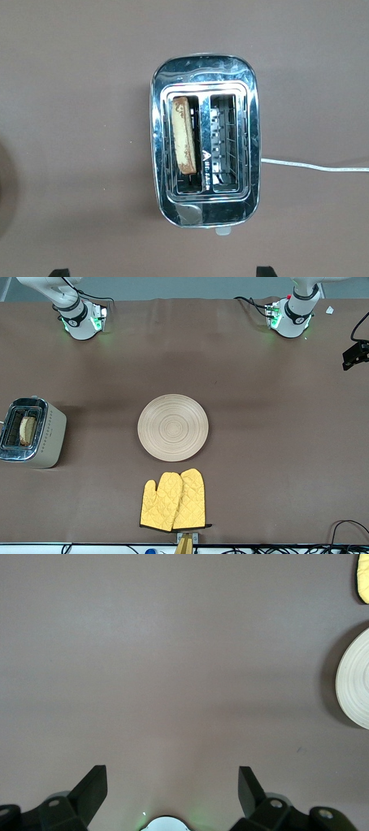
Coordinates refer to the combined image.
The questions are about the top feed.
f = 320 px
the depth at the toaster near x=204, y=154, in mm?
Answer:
I'd say 446 mm.
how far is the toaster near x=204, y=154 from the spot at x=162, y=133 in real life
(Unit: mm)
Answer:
Around 68 mm.
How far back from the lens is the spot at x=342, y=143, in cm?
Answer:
The spot at x=342, y=143 sits about 62.2 cm away.
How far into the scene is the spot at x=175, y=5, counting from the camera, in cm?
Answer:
61.2 cm.
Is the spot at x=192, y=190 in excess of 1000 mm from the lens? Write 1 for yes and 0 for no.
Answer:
0
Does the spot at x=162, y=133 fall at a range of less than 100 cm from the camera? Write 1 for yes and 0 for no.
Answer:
1
